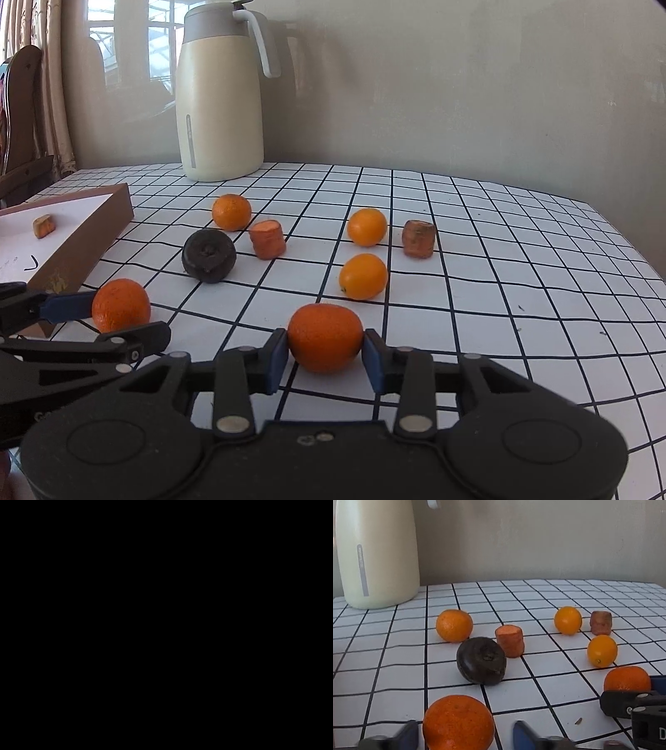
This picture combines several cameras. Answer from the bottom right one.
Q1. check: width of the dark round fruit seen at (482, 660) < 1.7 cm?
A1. No

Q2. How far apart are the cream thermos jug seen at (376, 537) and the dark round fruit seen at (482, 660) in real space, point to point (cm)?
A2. About 26.0 cm apart.

